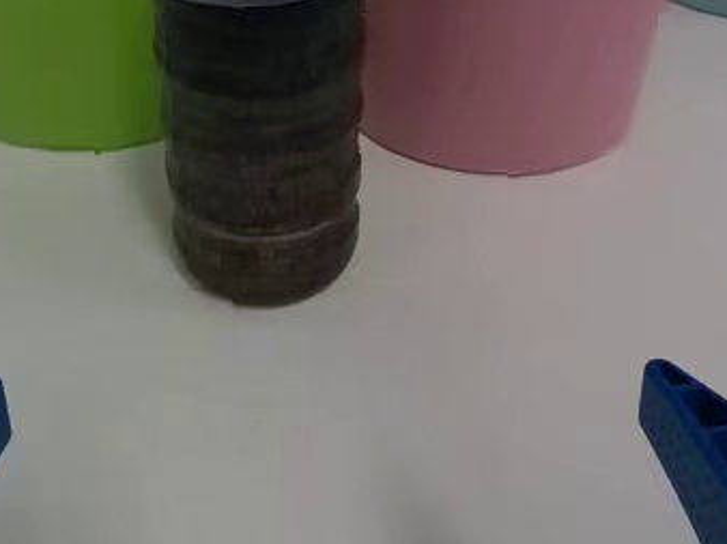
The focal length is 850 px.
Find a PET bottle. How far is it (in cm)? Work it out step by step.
Location: (263, 67)
Edges: (155, 17), (364, 17)
Apparent span = 364 - 155 = 209 px
Actual span ≈ 6.2 cm
Distance = focal length × actual span / apparent span = 850 × 6.2 / 209 = 25.2 cm
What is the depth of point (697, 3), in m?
0.51
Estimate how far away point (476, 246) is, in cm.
33.2
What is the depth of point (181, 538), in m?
0.22
